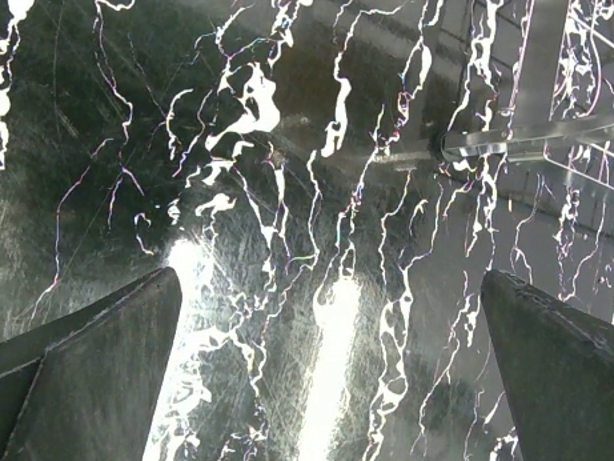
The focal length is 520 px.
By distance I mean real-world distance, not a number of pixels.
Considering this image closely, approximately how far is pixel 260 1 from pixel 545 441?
0.903 ft

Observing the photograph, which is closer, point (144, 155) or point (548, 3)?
point (144, 155)

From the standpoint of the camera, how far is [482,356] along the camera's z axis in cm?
40.0

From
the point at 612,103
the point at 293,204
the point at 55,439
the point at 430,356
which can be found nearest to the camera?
the point at 55,439

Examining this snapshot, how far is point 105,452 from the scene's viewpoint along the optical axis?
0.346ft

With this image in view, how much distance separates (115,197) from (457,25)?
0.266 meters

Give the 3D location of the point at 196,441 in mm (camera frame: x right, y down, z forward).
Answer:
(-62, 120, 301)

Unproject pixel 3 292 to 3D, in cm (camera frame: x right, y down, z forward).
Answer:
(-14.3, 2.9, 25.4)

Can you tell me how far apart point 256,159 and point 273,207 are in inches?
1.19

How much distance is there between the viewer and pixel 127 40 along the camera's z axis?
0.271 metres

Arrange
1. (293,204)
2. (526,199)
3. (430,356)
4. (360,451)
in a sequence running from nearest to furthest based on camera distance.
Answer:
(293,204)
(360,451)
(430,356)
(526,199)

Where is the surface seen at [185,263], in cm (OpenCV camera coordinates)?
(-6.6, 1.8, 29.2)

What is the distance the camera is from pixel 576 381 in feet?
0.302

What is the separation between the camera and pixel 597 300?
0.463 meters

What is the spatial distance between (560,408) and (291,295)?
0.759 ft

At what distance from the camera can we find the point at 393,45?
34.5 centimetres

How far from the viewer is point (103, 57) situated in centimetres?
26.6

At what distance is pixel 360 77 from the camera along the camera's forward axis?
1.100ft

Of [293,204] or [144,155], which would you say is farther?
[293,204]

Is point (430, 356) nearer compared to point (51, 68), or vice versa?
point (51, 68)

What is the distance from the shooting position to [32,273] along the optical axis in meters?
0.259

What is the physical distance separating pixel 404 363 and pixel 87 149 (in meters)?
0.244

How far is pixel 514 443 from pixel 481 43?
32.4 centimetres
